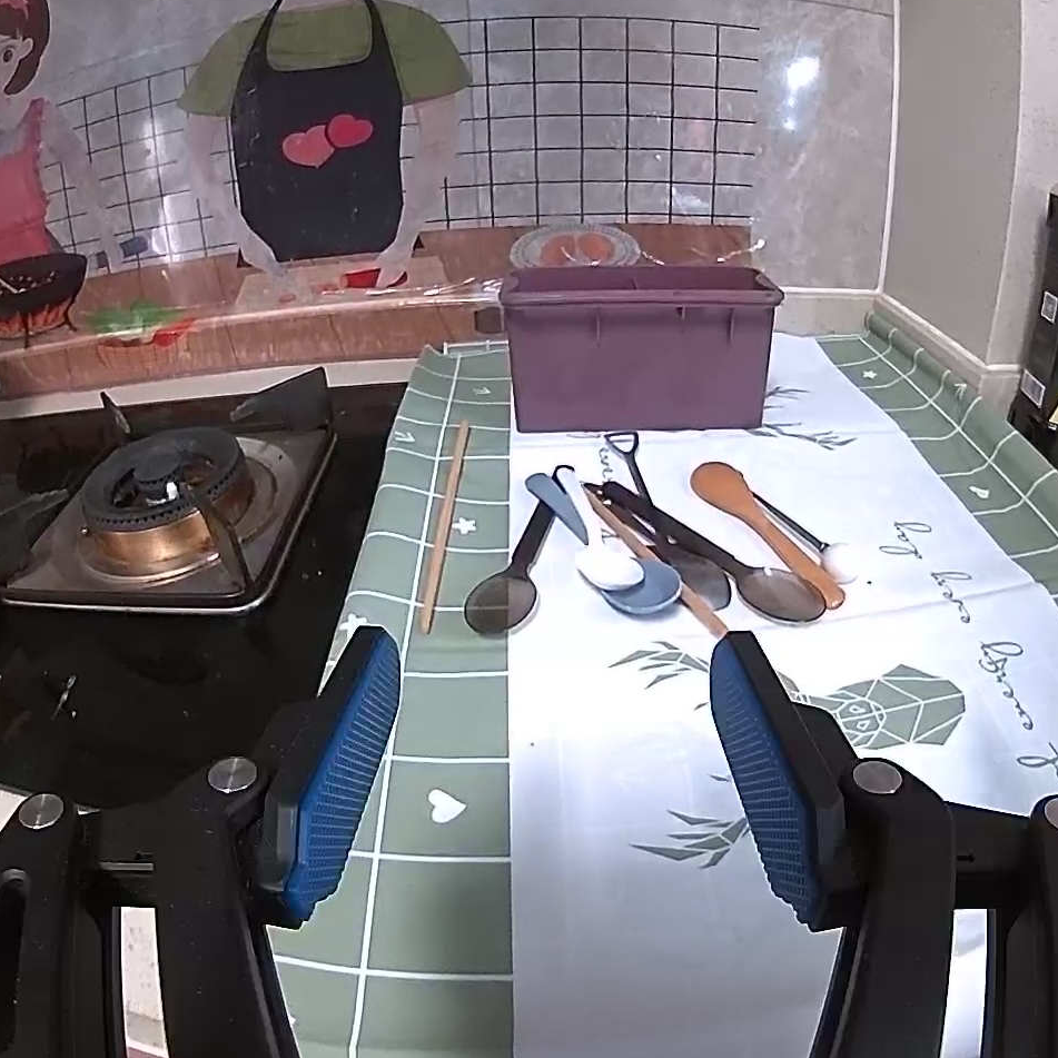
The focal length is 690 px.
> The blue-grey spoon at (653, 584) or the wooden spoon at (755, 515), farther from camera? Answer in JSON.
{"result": "wooden spoon"}
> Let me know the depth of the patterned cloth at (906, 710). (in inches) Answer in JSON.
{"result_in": 10.3}
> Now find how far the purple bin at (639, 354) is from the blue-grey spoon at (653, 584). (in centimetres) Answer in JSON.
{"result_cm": 18.7}
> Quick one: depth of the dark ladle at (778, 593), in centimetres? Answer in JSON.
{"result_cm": 33.6}
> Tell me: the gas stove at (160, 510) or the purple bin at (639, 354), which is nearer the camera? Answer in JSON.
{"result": "gas stove"}
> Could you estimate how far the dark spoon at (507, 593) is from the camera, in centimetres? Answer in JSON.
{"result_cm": 34.5}
